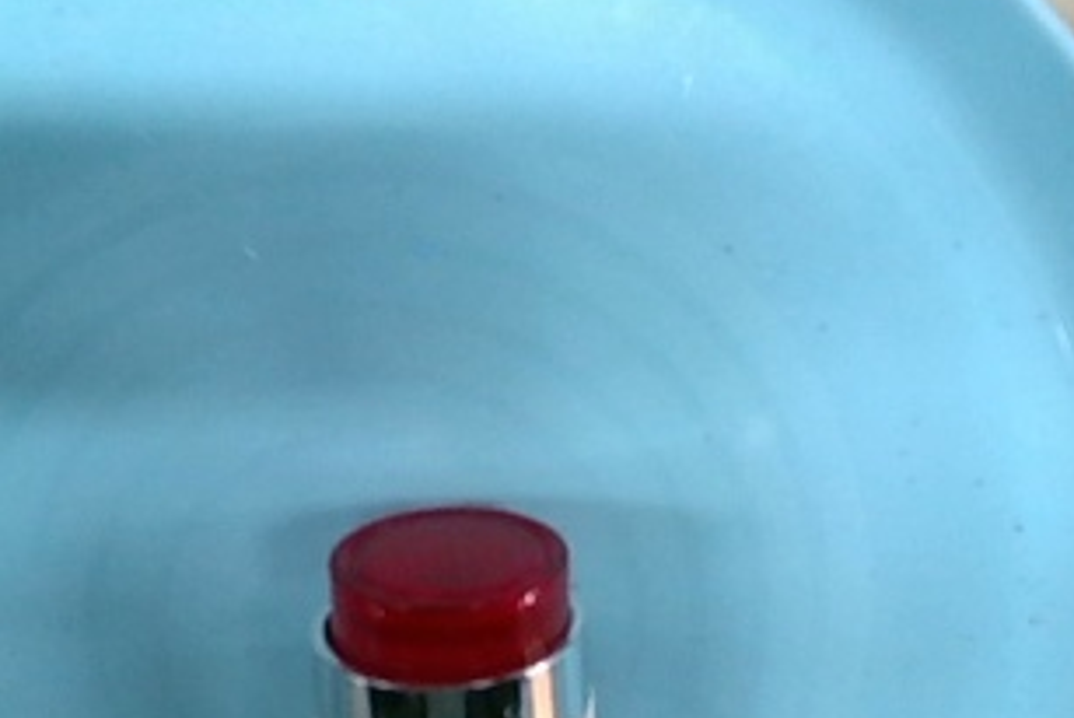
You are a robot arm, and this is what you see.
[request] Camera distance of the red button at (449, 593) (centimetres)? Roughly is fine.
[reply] 13 centimetres
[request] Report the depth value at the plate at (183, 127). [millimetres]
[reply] 137 millimetres
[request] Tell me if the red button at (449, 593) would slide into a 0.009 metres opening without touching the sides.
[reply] no
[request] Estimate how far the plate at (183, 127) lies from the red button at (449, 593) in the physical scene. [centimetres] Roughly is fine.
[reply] 5 centimetres
